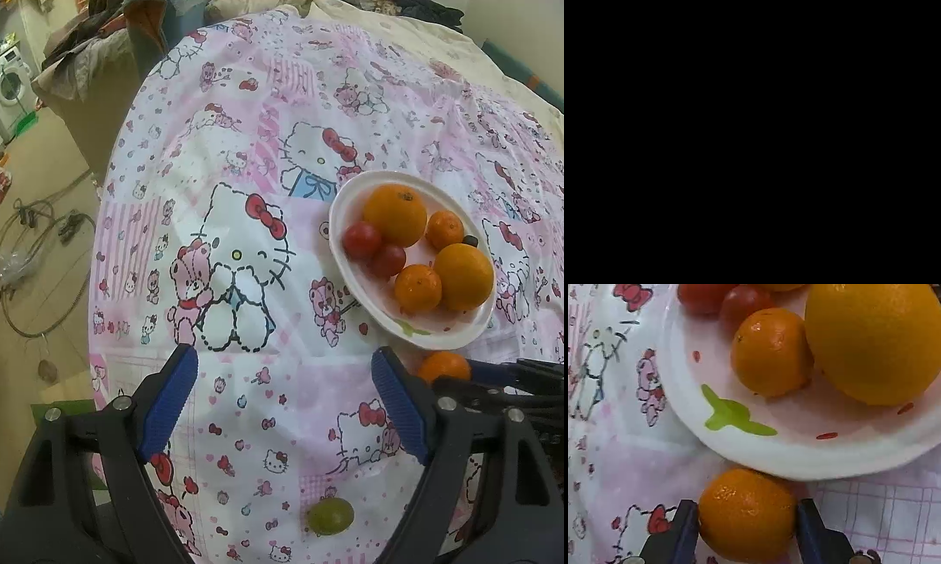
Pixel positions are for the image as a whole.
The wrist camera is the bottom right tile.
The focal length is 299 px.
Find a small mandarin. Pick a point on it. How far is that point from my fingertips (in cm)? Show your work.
Where the fingertips would meet: at (748, 515), depth: about 12.9 cm
Small mandarin: at (748, 515), depth: about 10.8 cm
Ahead = object depth - fingertip depth = 10.8 - 12.9 = -2.1 cm
Right of the fingertips: about 0.0 cm
Down from the fingertips: about -0.6 cm
Distance = sqrt(ahead^2 + right^2 + down^2) = sqrt((-2.1)^2 + 0.0^2 + (-0.6)^2) = 2.2 cm
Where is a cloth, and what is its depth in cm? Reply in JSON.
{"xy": [927, 536], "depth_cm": 10.0}
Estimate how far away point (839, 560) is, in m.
0.08
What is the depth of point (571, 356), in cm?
32.0
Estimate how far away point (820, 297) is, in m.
0.10
